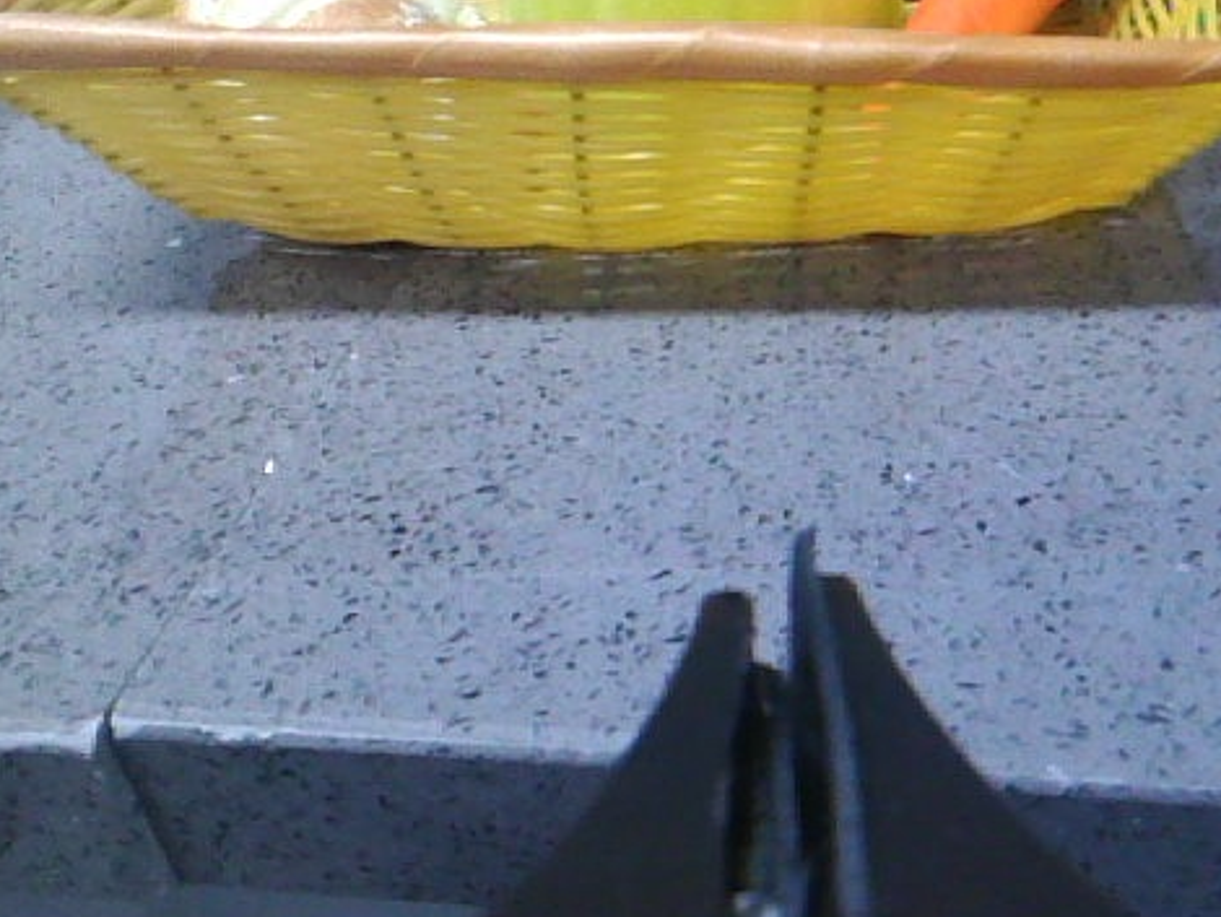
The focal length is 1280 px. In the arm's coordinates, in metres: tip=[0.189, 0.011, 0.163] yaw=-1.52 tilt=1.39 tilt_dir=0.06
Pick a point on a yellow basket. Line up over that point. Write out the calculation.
Yellow basket: pixel (689, 157)
Going straight down, the gripper lands: below the picture
Offset right in the picture: about -0.017 m
Offset up in the picture: about 0.155 m
Picture right, in the arm's axes = (cos(yaw), sin(yaw)) = (cos(-1.52), sin(-1.52)) = (0.051, -0.999)
Picture up, in the arm's axes = (-sin(yaw), cos(yaw)) = (0.999, 0.051)
Move = offset right * picture right + offset up * picture up = -0.017 * (0.051, -0.999) + 0.155 * (0.999, 0.051) = (0.154, 0.025) m
Goal = tip + move = (0.189, 0.011) + (0.154, 0.025) = (0.343, 0.036) m
Length of the move = sqrt(0.154^2 + 0.025^2) = 0.156 m
Lined up to begin with (within 0.02 m)? 0.156 >= 0.02, so no
